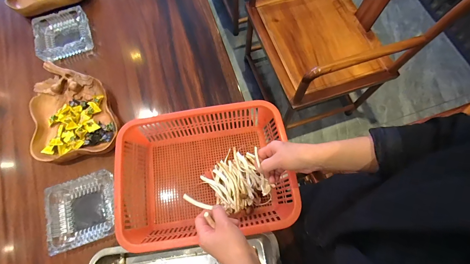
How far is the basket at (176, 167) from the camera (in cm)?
53.7
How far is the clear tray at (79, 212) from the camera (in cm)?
53.9
